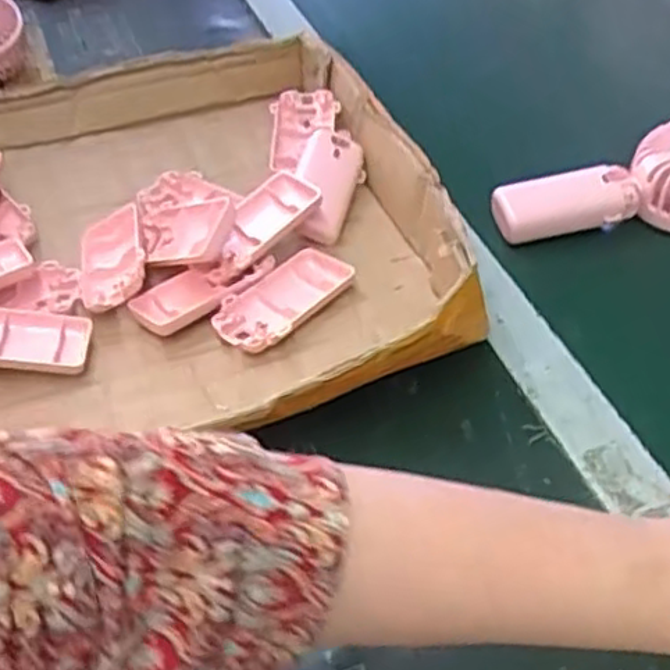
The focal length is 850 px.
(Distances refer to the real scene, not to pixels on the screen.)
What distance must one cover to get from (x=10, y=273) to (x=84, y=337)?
0.073 m

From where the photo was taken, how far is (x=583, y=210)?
2.022 feet

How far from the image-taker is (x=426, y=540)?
0.279 metres

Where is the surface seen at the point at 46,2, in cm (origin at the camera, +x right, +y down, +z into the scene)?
(-31.4, -36.1, 94.2)

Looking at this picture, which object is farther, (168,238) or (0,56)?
(0,56)

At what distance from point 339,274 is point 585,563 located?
0.320 meters

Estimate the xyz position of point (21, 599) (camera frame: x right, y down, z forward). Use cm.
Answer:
(-8.7, 7.4, 22.9)

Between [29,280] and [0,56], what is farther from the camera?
[0,56]

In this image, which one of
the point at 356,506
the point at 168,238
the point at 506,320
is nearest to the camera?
the point at 356,506

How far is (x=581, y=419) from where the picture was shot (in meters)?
0.496

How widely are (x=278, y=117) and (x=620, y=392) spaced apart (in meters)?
0.349

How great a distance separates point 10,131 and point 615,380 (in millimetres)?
531

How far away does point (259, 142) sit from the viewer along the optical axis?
0.740m

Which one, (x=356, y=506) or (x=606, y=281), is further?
(x=606, y=281)

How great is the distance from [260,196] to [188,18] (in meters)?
0.419

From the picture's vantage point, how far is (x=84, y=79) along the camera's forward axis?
723mm

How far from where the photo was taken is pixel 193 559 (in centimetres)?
26.4

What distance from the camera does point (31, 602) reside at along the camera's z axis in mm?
231

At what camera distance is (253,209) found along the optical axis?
0.600m

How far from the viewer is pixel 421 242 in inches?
23.63

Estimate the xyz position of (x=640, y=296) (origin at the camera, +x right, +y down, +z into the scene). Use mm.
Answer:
(224, -27, 633)

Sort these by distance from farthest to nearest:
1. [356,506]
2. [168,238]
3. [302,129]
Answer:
[302,129], [168,238], [356,506]

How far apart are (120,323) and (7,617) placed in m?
0.347
